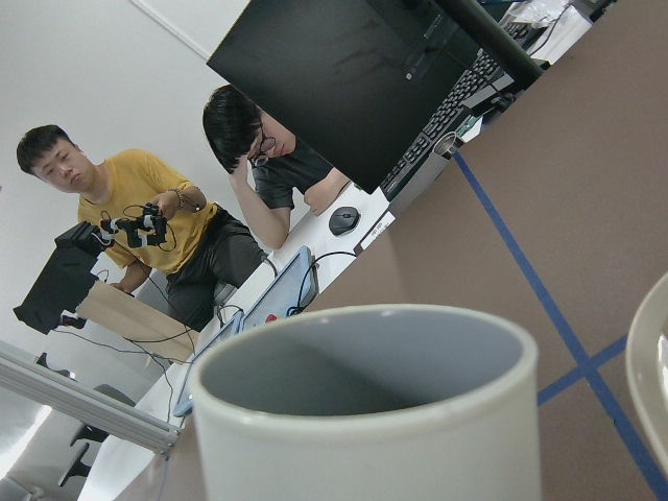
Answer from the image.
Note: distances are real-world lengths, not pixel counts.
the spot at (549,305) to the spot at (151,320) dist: 1.514 m.
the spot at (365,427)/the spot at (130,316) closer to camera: The spot at (365,427).
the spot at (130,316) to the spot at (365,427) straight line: 1.702 m.
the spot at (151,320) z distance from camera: 1.671 m.
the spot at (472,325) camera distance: 0.137 m.
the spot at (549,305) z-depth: 0.412 m.
